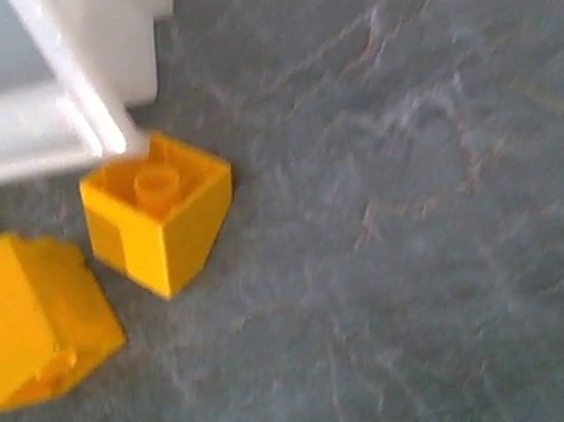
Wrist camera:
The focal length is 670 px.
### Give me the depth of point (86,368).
21.2 centimeters.

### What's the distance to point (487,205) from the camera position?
17.7 centimeters.

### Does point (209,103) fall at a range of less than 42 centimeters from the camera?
Yes.

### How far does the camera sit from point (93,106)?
17.8 centimeters.

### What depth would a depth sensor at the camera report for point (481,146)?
17.9 centimeters.

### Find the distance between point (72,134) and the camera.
18.7 centimeters.

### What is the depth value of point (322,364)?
19.1 centimeters.

